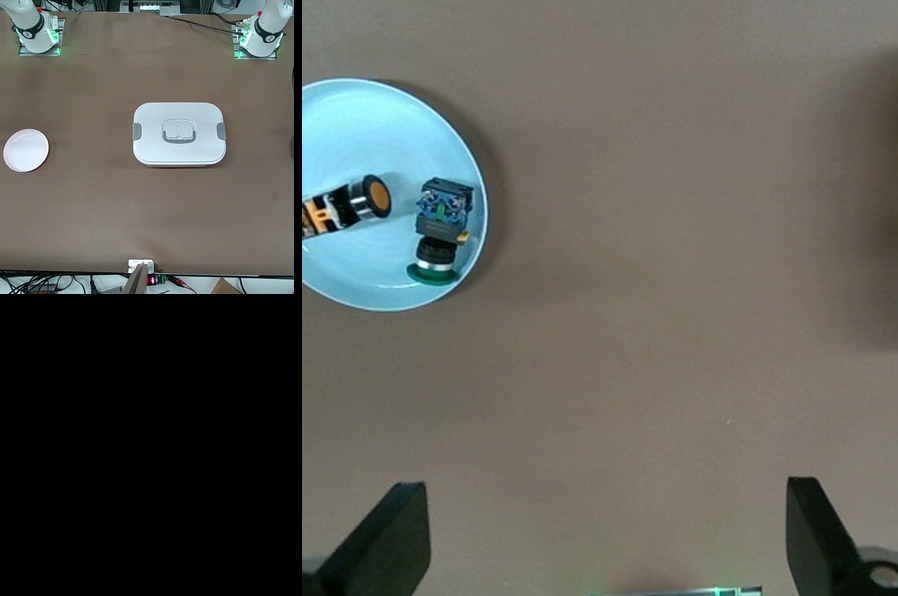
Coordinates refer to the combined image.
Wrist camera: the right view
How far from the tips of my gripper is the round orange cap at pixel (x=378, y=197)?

0.37m.

